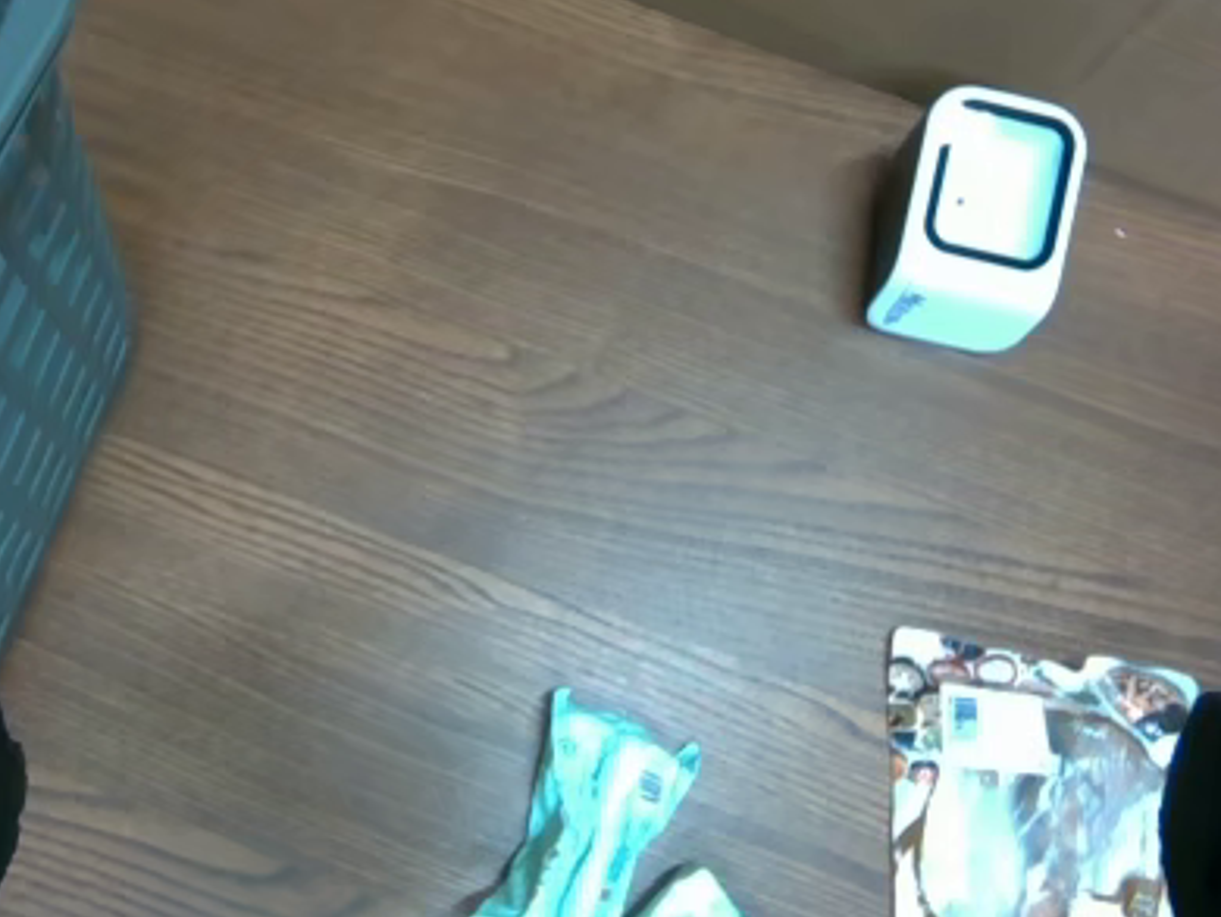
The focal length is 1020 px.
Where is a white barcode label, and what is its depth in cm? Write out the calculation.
Position in the image: (997, 721)
Edge pixels: (943, 725), (1046, 736)
Size in the image = √((1046 − 943)² + (736 − 725)²) = 104 px
Actual size ≈ 5.6 cm
Depth = focal length × actual size / size in the image = 1020 × 5.6 / 104 = 54.9 cm
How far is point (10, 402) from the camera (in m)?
0.38
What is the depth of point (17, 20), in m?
0.29
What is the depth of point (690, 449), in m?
0.56
